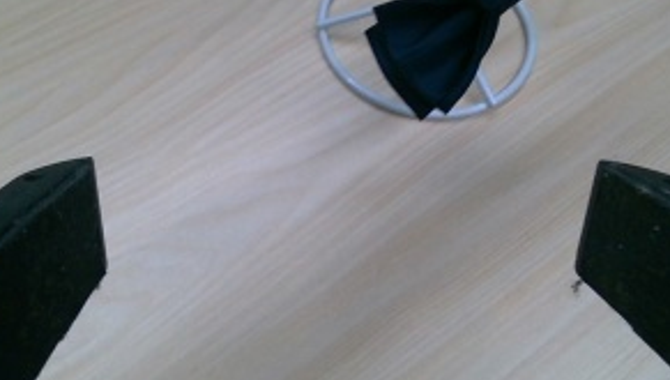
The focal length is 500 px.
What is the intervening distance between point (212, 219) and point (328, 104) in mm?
95

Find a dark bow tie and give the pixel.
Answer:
[463,19]

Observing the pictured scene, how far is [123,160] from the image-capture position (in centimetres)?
27.0

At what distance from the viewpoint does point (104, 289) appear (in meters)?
0.24

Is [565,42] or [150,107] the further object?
[565,42]

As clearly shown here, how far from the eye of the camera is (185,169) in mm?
270

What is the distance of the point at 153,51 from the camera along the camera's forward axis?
30.1 centimetres

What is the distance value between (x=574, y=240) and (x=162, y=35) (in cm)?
26.7

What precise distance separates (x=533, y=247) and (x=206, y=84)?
204mm

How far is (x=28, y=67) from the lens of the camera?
0.951ft

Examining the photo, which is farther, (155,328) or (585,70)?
(585,70)

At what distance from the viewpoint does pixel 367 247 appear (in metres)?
0.26

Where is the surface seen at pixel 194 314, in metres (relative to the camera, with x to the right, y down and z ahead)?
(-0.068, 0.060, 0.240)

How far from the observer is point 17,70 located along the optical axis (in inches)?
11.35

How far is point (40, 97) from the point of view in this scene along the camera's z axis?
28.2 centimetres

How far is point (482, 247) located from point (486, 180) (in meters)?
0.04

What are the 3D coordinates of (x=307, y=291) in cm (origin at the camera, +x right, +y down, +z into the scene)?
(-1.4, 5.0, 24.8)

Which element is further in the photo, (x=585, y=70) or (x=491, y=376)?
(x=585, y=70)
